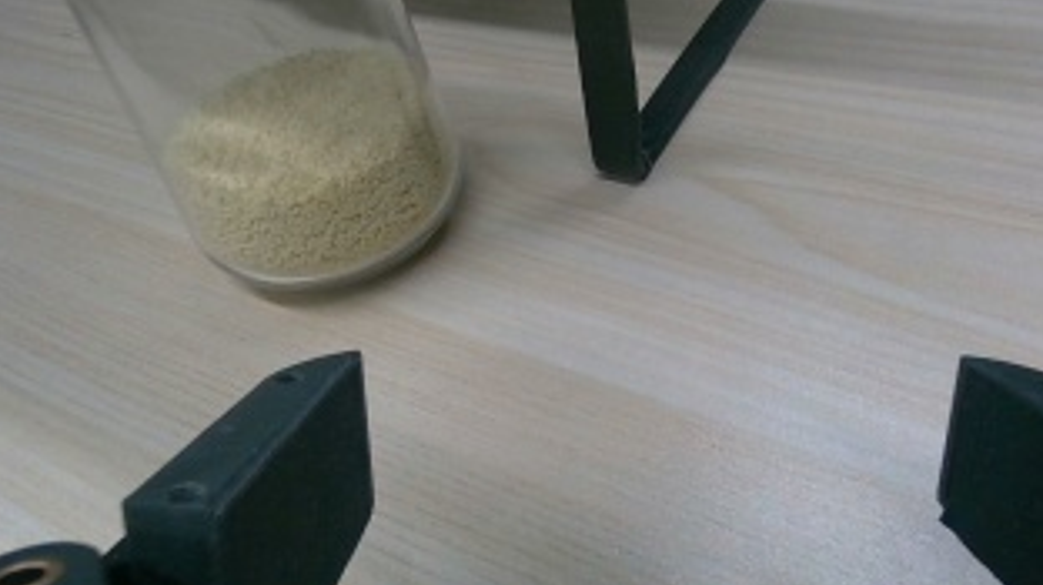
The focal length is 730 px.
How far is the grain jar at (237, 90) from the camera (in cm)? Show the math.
True span: about 4.3 cm
Opposite edges: (148, 139), (398, 5)
Span in the image = sqrt((398 - 148)^2 + (139 - 5)^2) = 284 px
Depth = focal length * true span / span in the image = 730 * 4.3 / 284 = 11.1 cm
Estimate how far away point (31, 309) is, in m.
0.138
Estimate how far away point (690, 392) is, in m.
0.107
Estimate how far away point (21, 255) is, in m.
0.150
